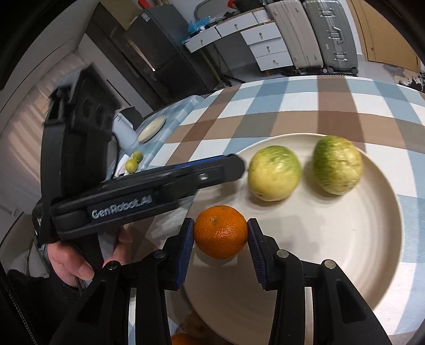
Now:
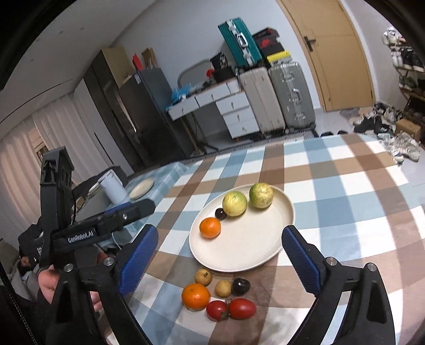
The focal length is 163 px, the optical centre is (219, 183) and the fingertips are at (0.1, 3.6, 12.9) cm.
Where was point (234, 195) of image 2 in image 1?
[272, 156]
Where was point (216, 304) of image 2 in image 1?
out of view
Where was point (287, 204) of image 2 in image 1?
[381, 193]
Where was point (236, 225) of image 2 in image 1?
[273, 221]
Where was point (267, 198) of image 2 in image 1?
[355, 179]
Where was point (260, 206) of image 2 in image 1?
[334, 190]
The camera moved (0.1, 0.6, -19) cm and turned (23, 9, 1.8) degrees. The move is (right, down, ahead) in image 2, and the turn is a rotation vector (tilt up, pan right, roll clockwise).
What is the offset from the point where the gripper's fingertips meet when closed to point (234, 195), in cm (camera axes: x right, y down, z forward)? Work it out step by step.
Match in image 1: (272, 156)
Lens distortion: small
With the camera's turn undone = (272, 156) rotated by (-23, -9, -1.8) degrees = (245, 221)
Disparity in y = 221 - 195 = 26 px
Pixels from centre = 221 - 183 = 38 px
Depth = (focal length × move down - pixels from centre × move ahead) / disparity = (163 × 0.6 - 38 × (-19)) / 26 = (97.8 - (-722)) / 26 = 819.8 / 26 = 31.5 cm
Right of the camera = (x - centre x) × depth / focal length = (234 - 219) × 31.5 / 163 = 2.9 cm
Down from the camera = (y - centre y) × depth / focal length = (195 - 183) × 31.5 / 163 = 2.3 cm
From the fingertips = (right, down, depth) - fingertips = (2.9, 2.3, 31.5) - (0.1, 3.6, 12.9) = (2.8, -1.3, 18.6) cm
Would closing now pinch that exact spot? no
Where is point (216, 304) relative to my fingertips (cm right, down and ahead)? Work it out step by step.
Match in image 1: out of view, so can't triangulate
Depth ≈ 17.6 cm
Right of the camera ≈ -0.5 cm
Down from the camera ≈ 16.5 cm
From the fingertips = (right, down, depth) - fingertips = (-0.5, 16.5, 17.6) - (0.1, 3.6, 12.9) = (-0.6, 12.9, 4.7) cm
Would closing now pinch that exact spot? no
